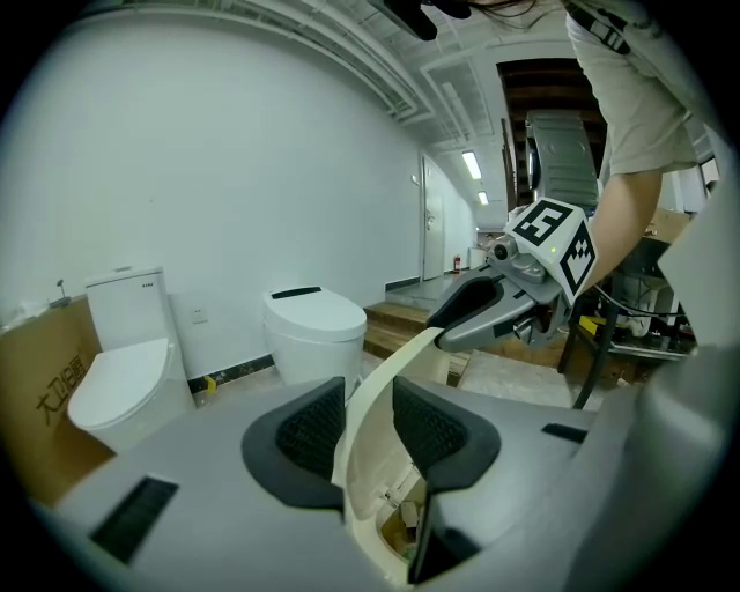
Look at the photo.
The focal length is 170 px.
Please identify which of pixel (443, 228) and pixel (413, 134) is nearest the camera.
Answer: pixel (413, 134)
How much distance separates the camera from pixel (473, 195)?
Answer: 4.55 metres
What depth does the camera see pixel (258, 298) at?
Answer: 1.02 metres
